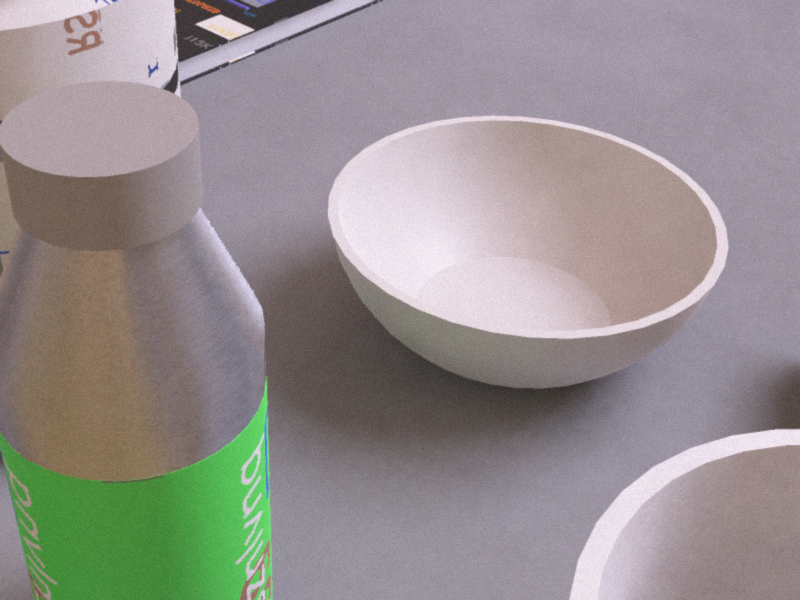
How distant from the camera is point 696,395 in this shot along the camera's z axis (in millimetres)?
333

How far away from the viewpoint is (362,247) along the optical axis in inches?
13.55

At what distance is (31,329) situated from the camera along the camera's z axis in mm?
182

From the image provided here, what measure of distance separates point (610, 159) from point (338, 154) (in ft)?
0.36

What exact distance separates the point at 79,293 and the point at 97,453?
1.08 inches

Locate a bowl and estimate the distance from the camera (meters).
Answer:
(525, 247), 0.376 meters

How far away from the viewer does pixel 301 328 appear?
348mm

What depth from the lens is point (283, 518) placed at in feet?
0.95

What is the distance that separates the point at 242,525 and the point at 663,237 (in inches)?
7.36

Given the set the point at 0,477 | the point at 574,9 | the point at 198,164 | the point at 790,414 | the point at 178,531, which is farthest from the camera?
the point at 574,9

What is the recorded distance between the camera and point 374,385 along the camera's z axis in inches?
12.98

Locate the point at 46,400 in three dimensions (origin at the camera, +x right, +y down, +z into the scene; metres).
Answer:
(-0.056, 0.016, 0.183)

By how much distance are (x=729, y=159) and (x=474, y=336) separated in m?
0.20

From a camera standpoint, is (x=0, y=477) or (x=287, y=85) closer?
(x=0, y=477)

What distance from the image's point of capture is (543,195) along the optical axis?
0.38 metres

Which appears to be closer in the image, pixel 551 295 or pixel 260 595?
pixel 260 595

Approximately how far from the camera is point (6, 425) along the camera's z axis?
0.19 meters

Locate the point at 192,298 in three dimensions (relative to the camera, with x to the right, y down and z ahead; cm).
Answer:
(-3.3, 0.0, 18.5)
